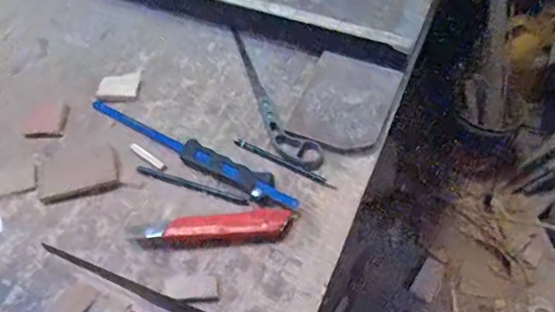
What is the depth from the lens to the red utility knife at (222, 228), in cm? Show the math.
Edge pixels: (128, 238), (290, 220)
Actual size parallel to the image plane ≈ 17.4 cm
Size in the image = sqrt((290 - 128)^2 + (238 - 220)^2) = 163 px
Focal length ≈ 510 px
Depth = focal length * actual size / size in the image = 510 * 17.4 / 163 = 54.4 cm
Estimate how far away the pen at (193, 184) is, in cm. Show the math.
Edge pixels: (136, 168), (248, 203)
Actual size parallel to the image plane ≈ 13.3 cm
Size in the image = sqrt((248 - 136)^2 + (203 - 168)^2) = 117 px
Depth = focal length * actual size / size in the image = 510 * 13.3 / 117 = 58.0 cm
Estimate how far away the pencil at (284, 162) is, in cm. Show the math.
Edge pixels: (234, 140), (336, 187)
Actual size parallel to the image plane ≈ 13.1 cm
Size in the image = sqrt((336 - 234)^2 + (187 - 140)^2) = 112 px
Depth = focal length * actual size / size in the image = 510 * 13.1 / 112 = 59.7 cm
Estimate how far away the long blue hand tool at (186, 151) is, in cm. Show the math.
Edge pixels: (95, 109), (295, 198)
Actual size parallel to the image plane ≈ 25.9 cm
Size in the image = sqrt((295 - 95)^2 + (198 - 109)^2) = 219 px
Depth = focal length * actual size / size in the image = 510 * 25.9 / 219 = 60.3 cm
